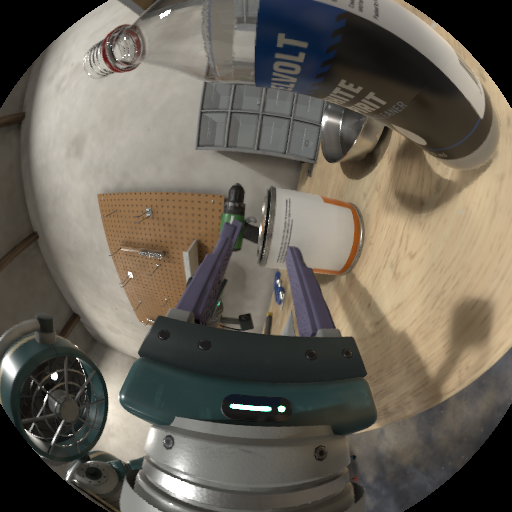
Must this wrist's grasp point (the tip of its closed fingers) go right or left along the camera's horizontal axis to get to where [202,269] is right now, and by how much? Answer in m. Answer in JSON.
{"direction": "left", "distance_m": 0.038}

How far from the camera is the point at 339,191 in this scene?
0.841ft

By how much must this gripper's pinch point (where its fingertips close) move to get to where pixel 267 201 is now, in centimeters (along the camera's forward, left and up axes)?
(2.0, -0.9, 5.4)

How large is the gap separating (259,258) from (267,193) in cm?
7.6

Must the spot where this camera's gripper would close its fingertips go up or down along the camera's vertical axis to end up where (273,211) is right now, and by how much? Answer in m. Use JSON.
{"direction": "up", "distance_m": 0.041}

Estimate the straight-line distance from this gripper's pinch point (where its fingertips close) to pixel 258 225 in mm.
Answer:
491

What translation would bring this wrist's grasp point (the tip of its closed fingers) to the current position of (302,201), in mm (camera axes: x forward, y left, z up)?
(20, -49, 55)

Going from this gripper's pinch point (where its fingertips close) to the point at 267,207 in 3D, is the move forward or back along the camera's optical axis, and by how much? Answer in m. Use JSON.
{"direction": "forward", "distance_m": 0.021}

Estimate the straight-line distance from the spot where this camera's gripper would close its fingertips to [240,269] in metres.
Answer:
0.598

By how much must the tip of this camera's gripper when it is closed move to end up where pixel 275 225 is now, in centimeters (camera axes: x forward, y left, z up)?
(1.3, -1.7, 2.6)

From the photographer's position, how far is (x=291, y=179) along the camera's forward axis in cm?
55.2

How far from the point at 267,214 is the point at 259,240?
86mm

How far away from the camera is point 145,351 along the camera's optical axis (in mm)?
45

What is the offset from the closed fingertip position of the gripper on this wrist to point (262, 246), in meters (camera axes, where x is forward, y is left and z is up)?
(0.029, -0.004, 0.005)

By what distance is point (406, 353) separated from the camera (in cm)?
9.0

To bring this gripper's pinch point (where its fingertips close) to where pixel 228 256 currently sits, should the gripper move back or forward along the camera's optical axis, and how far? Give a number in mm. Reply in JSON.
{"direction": "back", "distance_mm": 21}

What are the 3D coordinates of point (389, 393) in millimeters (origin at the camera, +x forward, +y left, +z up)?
(89, -115, -119)

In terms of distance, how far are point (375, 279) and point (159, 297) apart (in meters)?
0.977

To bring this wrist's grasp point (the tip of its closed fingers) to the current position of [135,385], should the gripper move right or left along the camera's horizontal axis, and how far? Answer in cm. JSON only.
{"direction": "left", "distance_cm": 3.8}

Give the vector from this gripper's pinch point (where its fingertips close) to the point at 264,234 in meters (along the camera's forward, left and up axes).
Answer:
(0.022, -0.006, 0.017)
